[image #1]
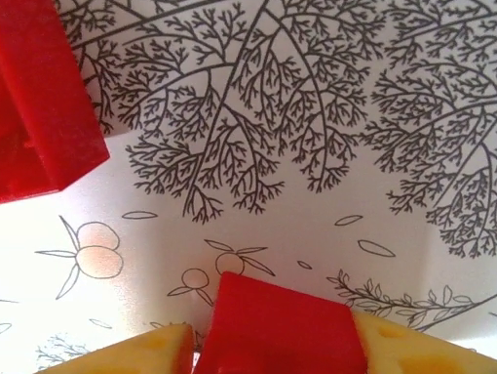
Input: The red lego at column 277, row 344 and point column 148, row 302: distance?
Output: They're about 3.5 cm apart.
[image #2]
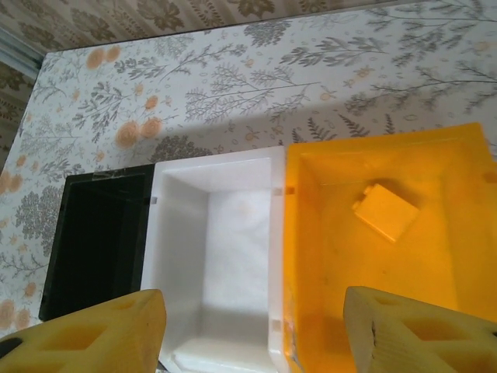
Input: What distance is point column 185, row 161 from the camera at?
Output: About 25.9 cm from the camera.
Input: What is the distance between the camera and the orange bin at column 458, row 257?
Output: 21.2 cm or so.
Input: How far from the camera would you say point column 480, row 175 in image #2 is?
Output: Point column 480, row 175 in image #2 sits about 17.1 cm away.
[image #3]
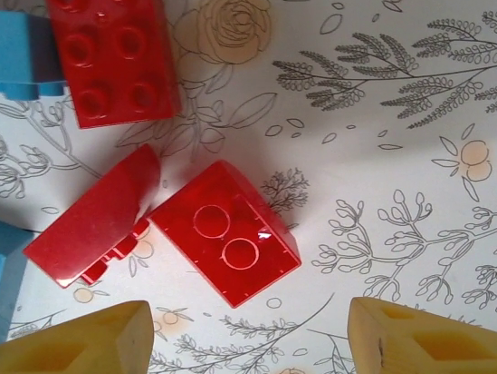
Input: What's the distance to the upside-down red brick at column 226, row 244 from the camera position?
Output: 12.4 cm.
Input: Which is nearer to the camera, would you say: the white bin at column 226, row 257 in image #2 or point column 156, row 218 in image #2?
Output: Point column 156, row 218 in image #2 is nearer the lens.
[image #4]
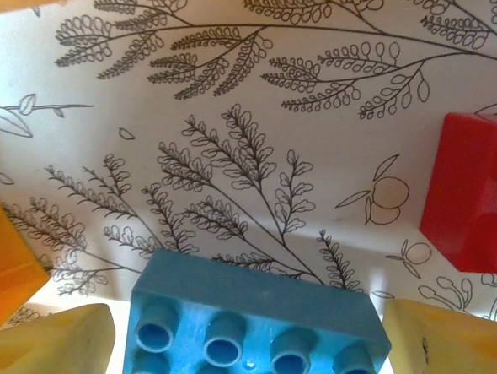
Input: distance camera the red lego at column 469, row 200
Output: Approximately 7.0 cm.
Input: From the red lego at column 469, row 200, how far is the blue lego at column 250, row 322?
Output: My estimate is 5.6 cm.
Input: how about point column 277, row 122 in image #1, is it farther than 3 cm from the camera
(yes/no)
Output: Yes.
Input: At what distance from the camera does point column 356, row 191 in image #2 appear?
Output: I'd say 26.6 cm.
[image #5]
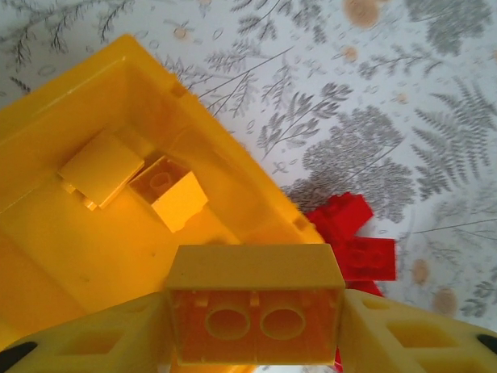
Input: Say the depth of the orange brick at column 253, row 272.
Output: 8.7 cm from the camera.
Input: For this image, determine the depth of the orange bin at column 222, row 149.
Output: Roughly 15.2 cm from the viewpoint.
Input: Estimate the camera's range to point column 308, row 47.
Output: Estimated at 27.3 cm.
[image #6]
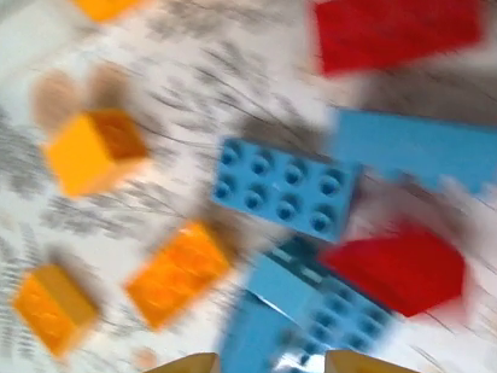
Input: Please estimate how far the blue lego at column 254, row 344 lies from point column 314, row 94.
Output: The distance is about 11.5 cm.
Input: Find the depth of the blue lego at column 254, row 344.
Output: About 20.9 cm from the camera.
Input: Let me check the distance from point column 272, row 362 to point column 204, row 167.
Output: It's about 10.2 cm.
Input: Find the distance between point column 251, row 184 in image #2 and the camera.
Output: 29.1 cm.
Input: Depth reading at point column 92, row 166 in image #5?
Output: The depth is 18.3 cm.
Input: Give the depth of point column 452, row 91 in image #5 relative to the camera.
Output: Maybe 32.5 cm.
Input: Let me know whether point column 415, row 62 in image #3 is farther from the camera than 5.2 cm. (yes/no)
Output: Yes.
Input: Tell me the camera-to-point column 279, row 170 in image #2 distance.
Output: It's about 22.0 cm away.
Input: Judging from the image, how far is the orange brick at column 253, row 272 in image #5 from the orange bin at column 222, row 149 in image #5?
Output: 7.9 cm
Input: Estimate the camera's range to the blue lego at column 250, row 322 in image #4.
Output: Estimated at 7.9 cm.
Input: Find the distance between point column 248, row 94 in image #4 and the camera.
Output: Maybe 7.8 cm.
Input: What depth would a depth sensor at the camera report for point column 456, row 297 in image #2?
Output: That's 21.8 cm.
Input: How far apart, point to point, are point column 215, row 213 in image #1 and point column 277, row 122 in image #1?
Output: Around 2.4 cm.
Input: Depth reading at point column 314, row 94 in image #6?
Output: I'd say 21.3 cm.
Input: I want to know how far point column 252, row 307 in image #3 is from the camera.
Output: Around 16.0 cm.
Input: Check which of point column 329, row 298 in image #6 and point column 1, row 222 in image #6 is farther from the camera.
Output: I'd go with point column 1, row 222 in image #6.
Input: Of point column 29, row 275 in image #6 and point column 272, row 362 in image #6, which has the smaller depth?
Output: Looks like point column 272, row 362 in image #6.
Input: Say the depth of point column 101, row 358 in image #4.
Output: It's 8.6 cm away.
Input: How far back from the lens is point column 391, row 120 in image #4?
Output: Around 7.9 cm.
